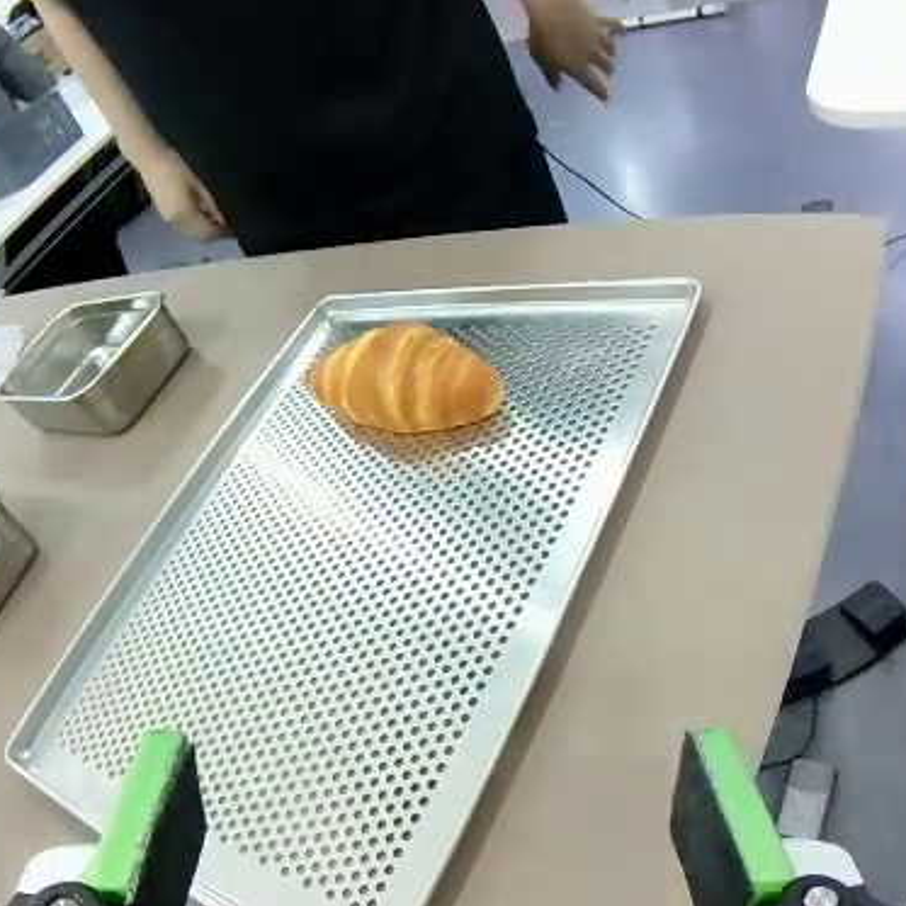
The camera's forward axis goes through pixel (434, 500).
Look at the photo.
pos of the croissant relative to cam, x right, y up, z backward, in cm (-1.4, 6.7, -49.0)
